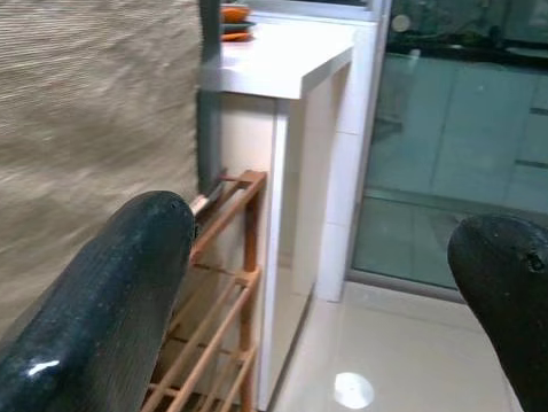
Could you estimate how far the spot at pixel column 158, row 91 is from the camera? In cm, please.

Roughly 40.1 cm from the viewpoint.

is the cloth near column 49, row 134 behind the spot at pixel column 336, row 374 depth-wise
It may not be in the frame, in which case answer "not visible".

Nope.

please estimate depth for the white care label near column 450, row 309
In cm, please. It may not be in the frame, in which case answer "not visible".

not visible

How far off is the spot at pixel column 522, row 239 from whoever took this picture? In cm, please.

7.9 cm.

